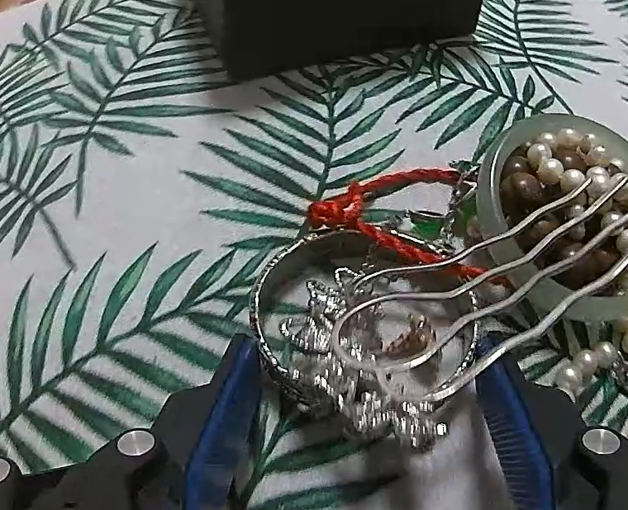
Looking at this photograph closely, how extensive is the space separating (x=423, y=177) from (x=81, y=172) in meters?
0.13

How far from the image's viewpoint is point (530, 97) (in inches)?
8.01

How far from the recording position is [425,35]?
0.22m

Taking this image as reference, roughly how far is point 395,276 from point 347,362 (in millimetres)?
33

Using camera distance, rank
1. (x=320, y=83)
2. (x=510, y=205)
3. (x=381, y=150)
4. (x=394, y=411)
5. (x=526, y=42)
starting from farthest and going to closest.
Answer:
1. (x=526, y=42)
2. (x=320, y=83)
3. (x=381, y=150)
4. (x=510, y=205)
5. (x=394, y=411)

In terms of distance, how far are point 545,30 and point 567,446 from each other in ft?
0.80

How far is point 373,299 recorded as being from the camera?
5.15 inches

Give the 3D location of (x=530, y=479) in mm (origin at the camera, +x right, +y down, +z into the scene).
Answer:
(36, 39, 76)

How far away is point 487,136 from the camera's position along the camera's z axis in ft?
0.62

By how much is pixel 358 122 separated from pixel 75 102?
12.5cm

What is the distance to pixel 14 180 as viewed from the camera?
6.90 inches

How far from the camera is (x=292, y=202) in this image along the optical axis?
16.8 cm

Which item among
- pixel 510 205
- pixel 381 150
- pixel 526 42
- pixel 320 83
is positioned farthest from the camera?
pixel 526 42

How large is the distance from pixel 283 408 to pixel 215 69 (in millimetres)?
152

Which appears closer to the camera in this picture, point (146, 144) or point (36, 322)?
point (36, 322)

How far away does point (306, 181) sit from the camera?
0.17 metres

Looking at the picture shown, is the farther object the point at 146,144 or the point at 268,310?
the point at 146,144

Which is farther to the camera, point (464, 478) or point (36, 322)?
point (36, 322)

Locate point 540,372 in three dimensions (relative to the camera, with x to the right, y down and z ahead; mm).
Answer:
(64, 35, 132)

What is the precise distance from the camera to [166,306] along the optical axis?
5.74 inches

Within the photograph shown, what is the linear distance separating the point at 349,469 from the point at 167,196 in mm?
106

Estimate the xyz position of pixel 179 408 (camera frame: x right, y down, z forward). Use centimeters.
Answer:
(-2.7, 3.0, 9.4)

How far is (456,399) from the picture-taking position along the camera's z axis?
129mm
